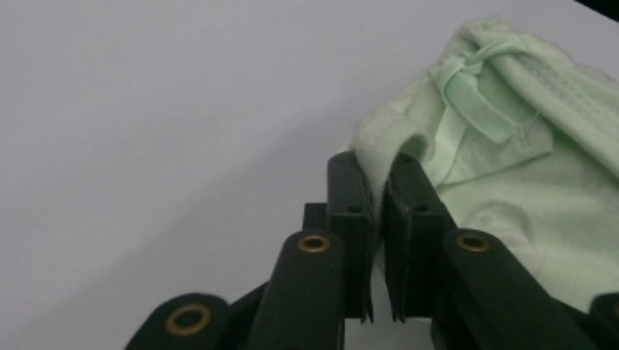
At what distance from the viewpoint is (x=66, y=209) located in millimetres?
154

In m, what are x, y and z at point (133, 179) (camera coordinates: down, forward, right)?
(0.002, 0.166, -0.074)

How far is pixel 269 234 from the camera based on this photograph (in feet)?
0.52

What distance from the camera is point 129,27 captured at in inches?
8.84

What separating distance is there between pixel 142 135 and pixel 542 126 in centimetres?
16.1

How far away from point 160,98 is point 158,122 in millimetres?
17

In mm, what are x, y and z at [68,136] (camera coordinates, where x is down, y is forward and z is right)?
(-17, 174, -107)

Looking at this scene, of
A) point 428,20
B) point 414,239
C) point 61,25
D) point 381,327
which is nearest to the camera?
point 414,239

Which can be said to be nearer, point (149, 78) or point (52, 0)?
point (149, 78)

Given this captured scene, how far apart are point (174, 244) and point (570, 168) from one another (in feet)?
0.44

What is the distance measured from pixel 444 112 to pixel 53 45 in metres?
0.21

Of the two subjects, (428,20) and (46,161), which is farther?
(428,20)

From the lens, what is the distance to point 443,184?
4.60 inches

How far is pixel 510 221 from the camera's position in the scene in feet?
0.32

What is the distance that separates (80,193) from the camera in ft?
0.52

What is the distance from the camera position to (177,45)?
22.0 cm

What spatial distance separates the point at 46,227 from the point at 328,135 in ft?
0.41

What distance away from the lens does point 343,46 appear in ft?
0.79

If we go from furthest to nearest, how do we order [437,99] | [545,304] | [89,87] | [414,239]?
[89,87]
[437,99]
[414,239]
[545,304]

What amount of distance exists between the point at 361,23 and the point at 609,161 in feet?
0.68

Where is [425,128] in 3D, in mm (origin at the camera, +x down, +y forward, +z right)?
(-14, 115, 36)

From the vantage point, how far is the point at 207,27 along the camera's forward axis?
234mm
